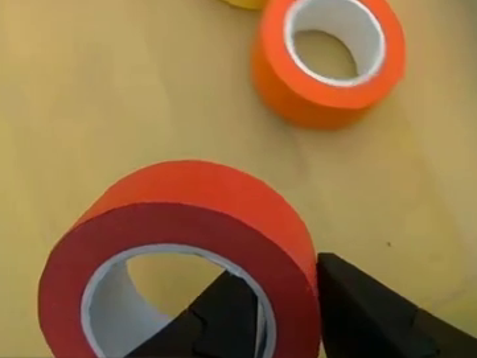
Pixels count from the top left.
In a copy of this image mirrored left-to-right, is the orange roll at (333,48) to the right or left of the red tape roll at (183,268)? left
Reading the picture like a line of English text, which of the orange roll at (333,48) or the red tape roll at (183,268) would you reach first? the red tape roll
